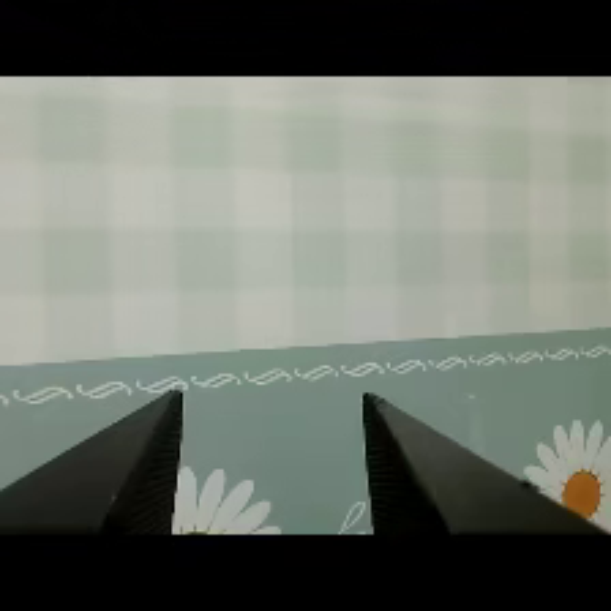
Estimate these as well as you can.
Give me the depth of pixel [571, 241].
51.3 centimeters from the camera.

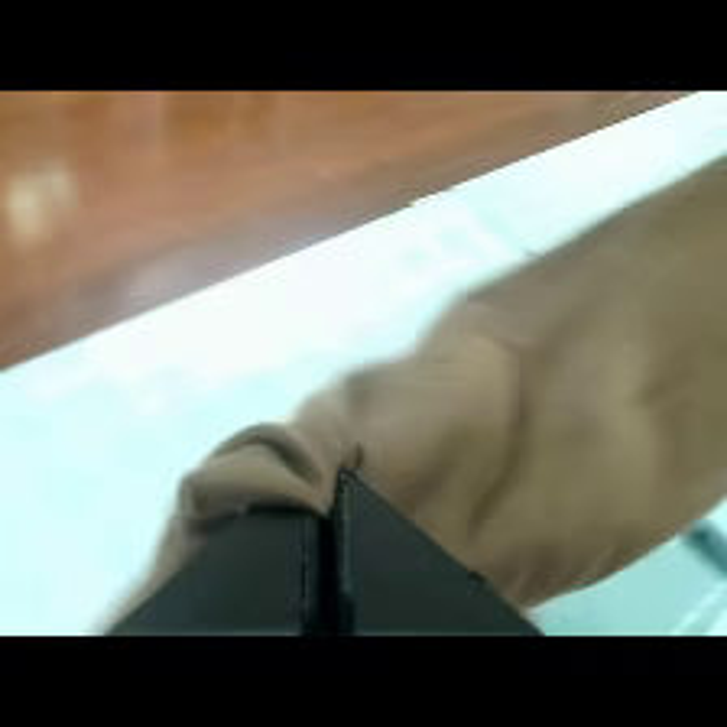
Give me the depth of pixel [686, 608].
79.8 centimeters from the camera.

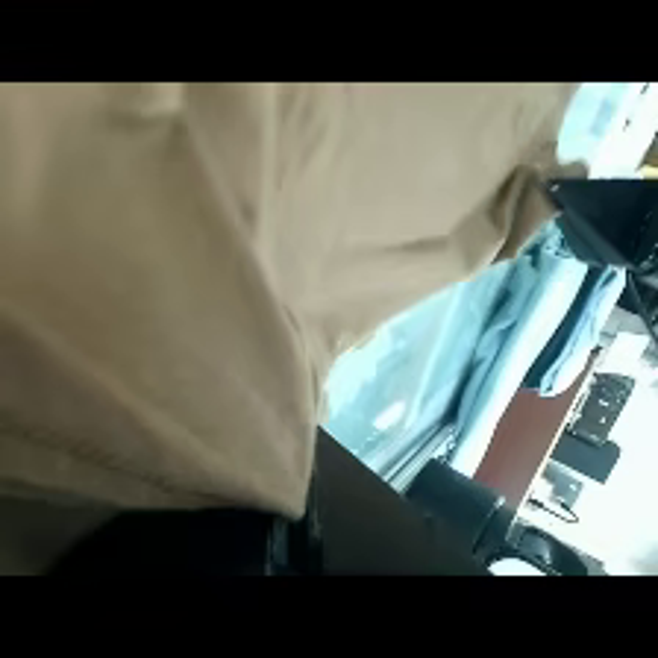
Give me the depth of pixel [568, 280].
66.6 centimeters from the camera.

